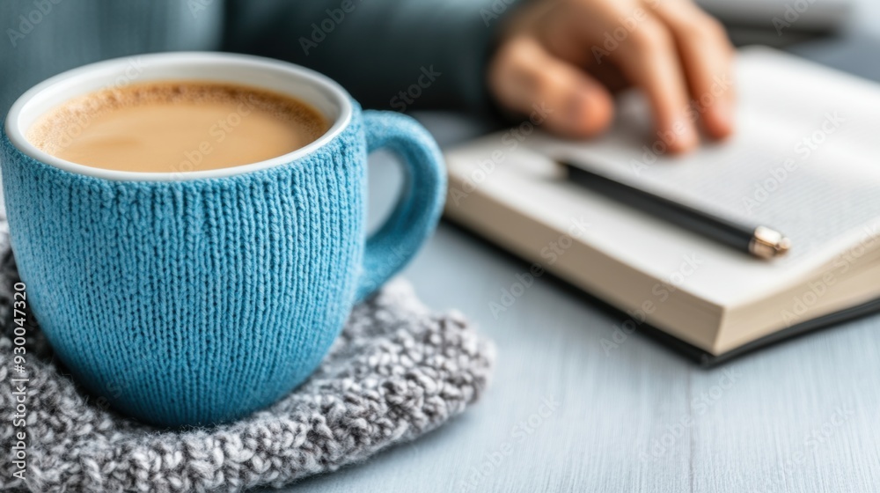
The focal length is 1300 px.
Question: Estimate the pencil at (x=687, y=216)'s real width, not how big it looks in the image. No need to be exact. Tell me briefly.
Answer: 1 cm, roughly.

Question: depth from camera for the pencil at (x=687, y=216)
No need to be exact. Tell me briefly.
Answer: Looks like 63 cm.

